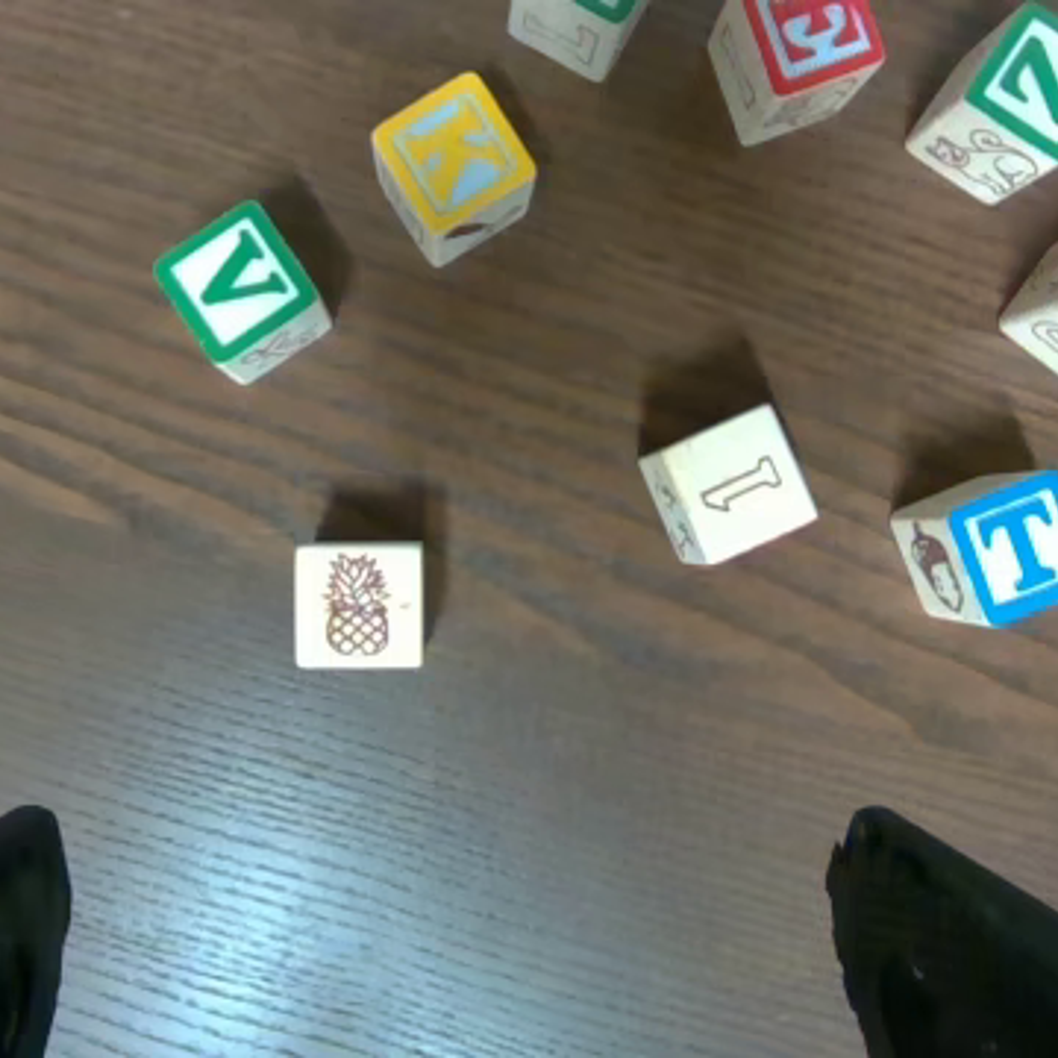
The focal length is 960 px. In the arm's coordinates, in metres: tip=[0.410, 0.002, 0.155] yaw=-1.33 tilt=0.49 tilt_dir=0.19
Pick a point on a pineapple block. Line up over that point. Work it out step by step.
Pineapple block: pixel (360, 577)
Going straight down, the gripper lands at: (423, 674)
Gap right in the picture ≈ -0.015 m
Gap up in the picture ≈ 0.026 m
Picture right, in the arm's axes = (cos(yaw), sin(yaw)) = (cos(-1.33), sin(-1.33)) = (0.238, -0.971)
Picture up, in the arm's axes = (-sin(yaw), cos(yaw)) = (0.971, 0.238)
Move = gap right × picture right + gap up × picture up = -0.015 × (0.238, -0.971) + 0.026 × (0.971, 0.238) = (0.022, 0.021) m
Goal = tip + move = (0.410, 0.002) + (0.022, 0.021) = (0.432, 0.023) m
Length of the move = √(0.022² + 0.021²) = 0.030 m
Lined up before moving (within 0.02 m)? 0.030 ≥ 0.02, so no
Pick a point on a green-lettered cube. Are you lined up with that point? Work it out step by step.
Green-lettered cube: pixel (236, 280)
Going straight down, the gripper lands at: (423, 674)
Gap right in the picture ≈ -0.045 m
Gap up in the picture ≈ 0.098 m
Picture right, in the arm's axes = (cos(yaw), sin(yaw)) = (cos(-1.33), sin(-1.33)) = (0.238, -0.971)
Picture up, in the arm's axes = (-sin(yaw), cos(yaw)) = (0.971, 0.238)
Move = gap right × picture right + gap up × picture up = -0.045 × (0.238, -0.971) + 0.098 × (0.971, 0.238) = (0.084, 0.067) m
Goal = tip + move = (0.410, 0.002) + (0.084, 0.067) = (0.494, 0.069) m
Length of the move = √(0.084² + 0.067²) = 0.107 m
Lined up (within 0.02 m)? 0.107 ≥ 0.02, so no
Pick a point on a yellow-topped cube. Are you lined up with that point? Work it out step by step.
Yellow-topped cube: pixel (456, 171)
Going straight down, the gripper lands at: (423, 674)
Gap right in the picture ≈ 0.008 m
Gap up in the picture ≈ 0.124 m
Picture right, in the arm's axes = (cos(yaw), sin(yaw)) = (cos(-1.33), sin(-1.33)) = (0.238, -0.971)
Picture up, in the arm's axes = (-sin(yaw), cos(yaw)) = (0.971, 0.238)
Move = gap right × picture right + gap up × picture up = 0.008 × (0.238, -0.971) + 0.124 × (0.971, 0.238) = (0.122, 0.022) m
Goal = tip + move = (0.410, 0.002) + (0.122, 0.022) = (0.532, 0.024) m
Length of the move = √(0.122² + 0.022²) = 0.124 m
Lined up (within 0.02 m)? 0.124 ≥ 0.02, so no
